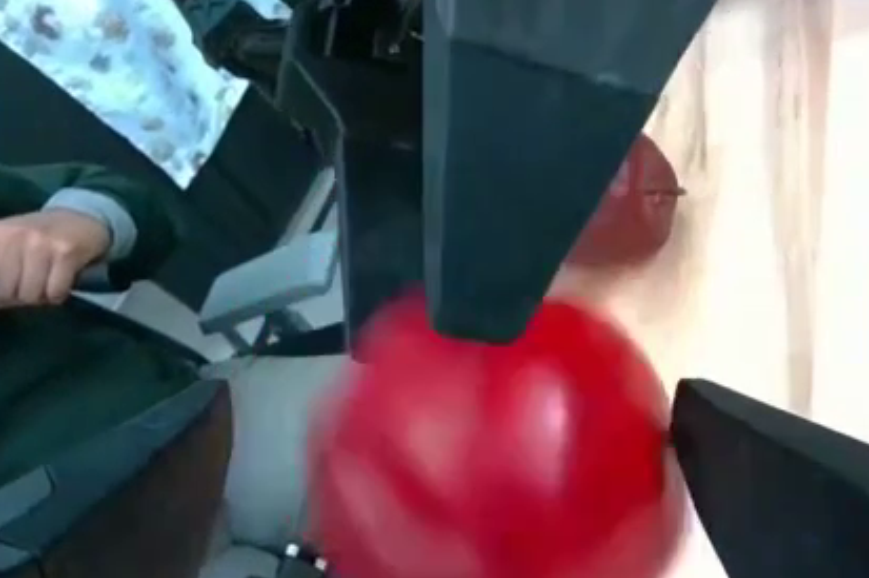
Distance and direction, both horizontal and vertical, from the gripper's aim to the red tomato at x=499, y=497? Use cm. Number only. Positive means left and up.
[-0.3, -0.7]

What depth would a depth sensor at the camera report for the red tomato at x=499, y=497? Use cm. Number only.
10.1

